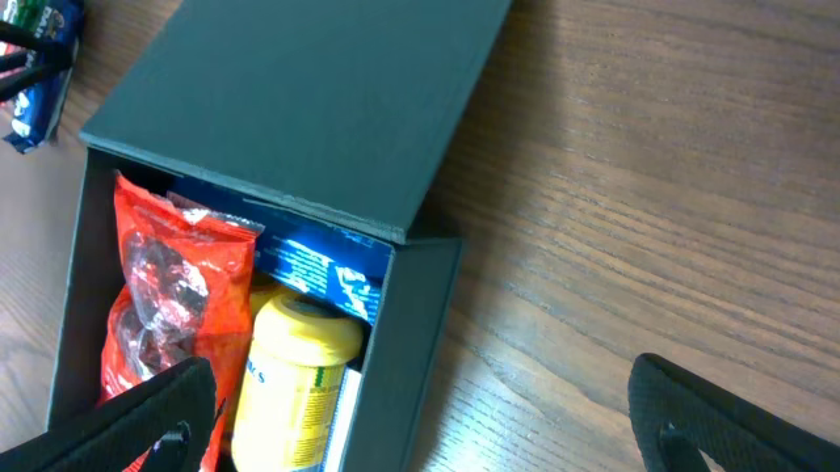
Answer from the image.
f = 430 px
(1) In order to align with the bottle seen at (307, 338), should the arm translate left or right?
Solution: left
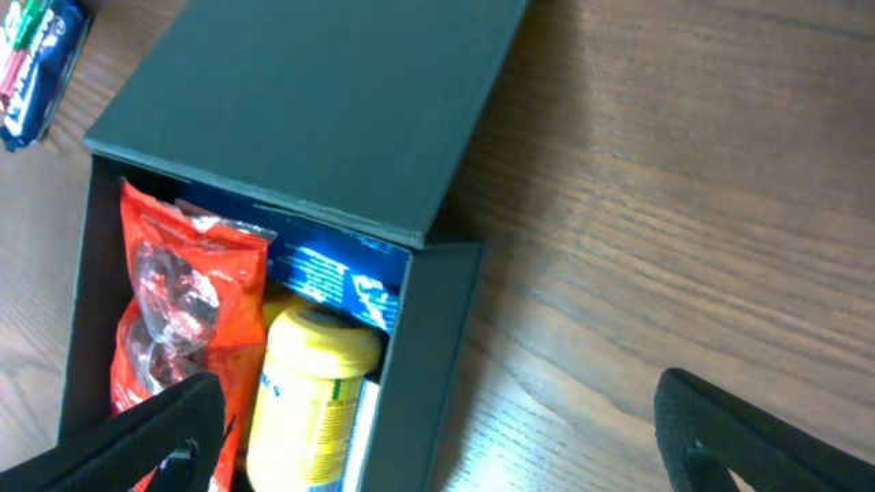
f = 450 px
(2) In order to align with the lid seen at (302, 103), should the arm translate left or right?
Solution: left
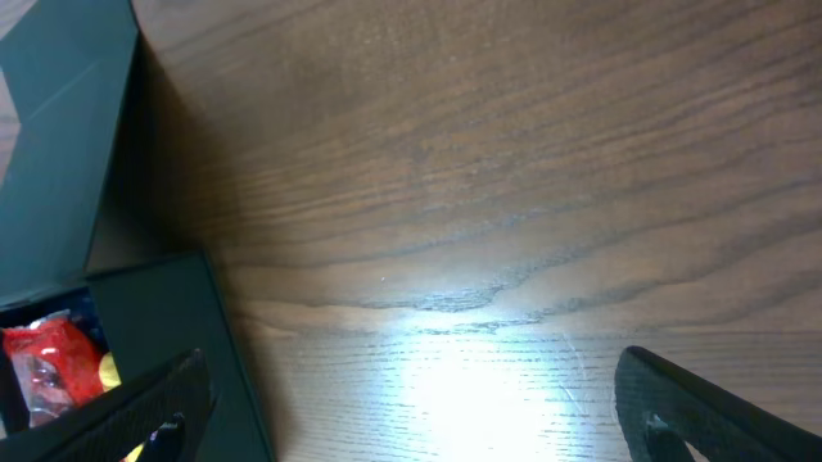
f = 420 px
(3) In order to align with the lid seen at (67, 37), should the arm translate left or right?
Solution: left
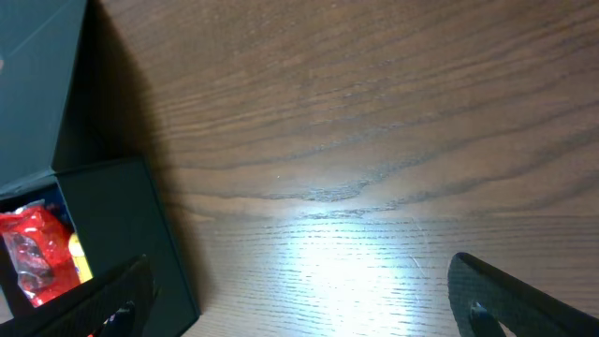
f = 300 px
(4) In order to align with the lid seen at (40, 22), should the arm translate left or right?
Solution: left
